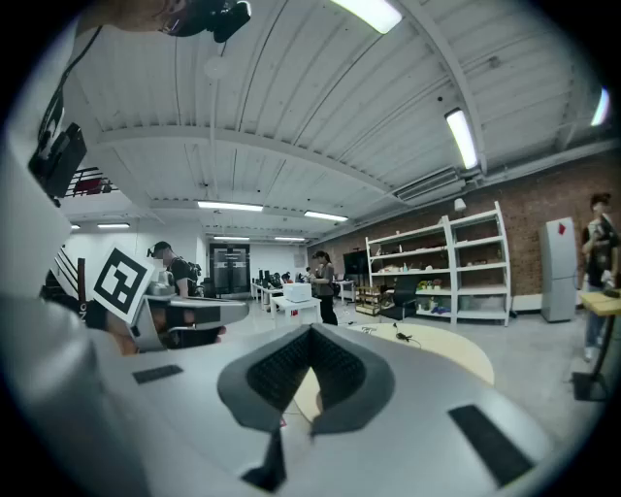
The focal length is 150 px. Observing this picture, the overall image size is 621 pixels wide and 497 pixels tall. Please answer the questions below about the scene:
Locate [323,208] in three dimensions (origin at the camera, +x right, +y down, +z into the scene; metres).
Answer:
(0.314, -1.181, 3.907)

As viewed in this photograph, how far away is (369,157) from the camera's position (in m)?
1.996

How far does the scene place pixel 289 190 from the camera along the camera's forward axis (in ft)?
9.540

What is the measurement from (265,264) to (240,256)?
1.004 m

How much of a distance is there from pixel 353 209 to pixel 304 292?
2981 millimetres

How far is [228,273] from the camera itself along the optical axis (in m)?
4.846

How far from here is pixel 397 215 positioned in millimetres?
3621

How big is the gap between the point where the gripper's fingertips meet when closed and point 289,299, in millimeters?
2233

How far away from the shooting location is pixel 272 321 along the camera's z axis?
326.8cm

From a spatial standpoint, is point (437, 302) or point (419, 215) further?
point (419, 215)

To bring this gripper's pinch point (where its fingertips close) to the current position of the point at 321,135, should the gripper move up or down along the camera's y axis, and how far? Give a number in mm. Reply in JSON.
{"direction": "up", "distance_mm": 1535}

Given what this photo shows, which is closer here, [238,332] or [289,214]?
[238,332]

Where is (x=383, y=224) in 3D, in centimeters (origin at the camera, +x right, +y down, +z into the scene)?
(209.7, -78.0, 400.4)

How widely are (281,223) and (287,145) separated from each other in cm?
323.5

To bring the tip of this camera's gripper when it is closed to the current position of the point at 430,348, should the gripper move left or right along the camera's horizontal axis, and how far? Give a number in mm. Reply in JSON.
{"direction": "right", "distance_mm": 644}

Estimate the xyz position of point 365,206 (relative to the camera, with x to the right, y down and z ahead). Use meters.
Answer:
(1.400, -1.187, 3.638)

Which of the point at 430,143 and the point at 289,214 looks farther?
the point at 289,214

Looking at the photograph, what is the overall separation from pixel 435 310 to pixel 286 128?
390.1 cm

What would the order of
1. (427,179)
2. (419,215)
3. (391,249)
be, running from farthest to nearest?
(391,249), (419,215), (427,179)

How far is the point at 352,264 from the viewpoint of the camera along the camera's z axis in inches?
179.69

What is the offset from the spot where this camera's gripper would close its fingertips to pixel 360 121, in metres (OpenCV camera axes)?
(0.579, -1.588, 1.247)

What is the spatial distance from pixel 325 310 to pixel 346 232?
3417mm

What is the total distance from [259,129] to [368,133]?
135.8 cm

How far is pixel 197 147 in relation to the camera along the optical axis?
1404mm

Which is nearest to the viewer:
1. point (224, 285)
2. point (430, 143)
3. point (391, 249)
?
point (430, 143)

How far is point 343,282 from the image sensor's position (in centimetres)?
474.0

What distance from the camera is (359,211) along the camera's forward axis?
162.41 inches
